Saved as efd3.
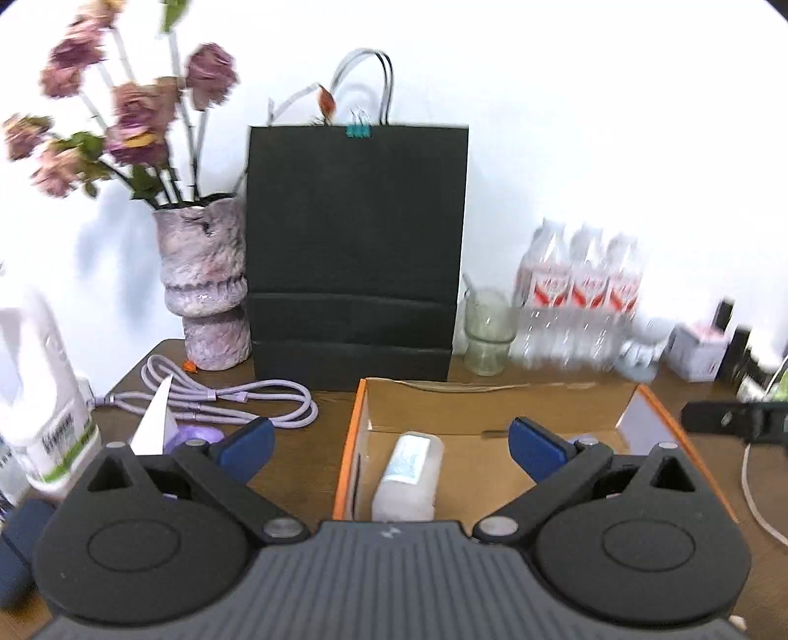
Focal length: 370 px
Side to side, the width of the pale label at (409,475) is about 2.7 cm.
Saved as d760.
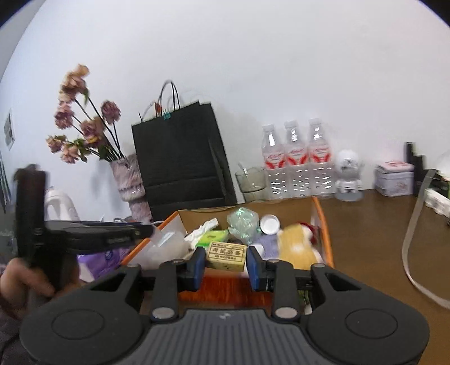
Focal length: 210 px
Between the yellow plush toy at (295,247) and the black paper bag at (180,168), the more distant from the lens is the black paper bag.
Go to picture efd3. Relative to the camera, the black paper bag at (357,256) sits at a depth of 41.2 cm.
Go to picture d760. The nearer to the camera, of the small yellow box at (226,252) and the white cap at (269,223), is the small yellow box.
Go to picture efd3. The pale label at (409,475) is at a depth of 26.6 cm.
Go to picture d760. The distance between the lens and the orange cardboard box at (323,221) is 30.5 cm.
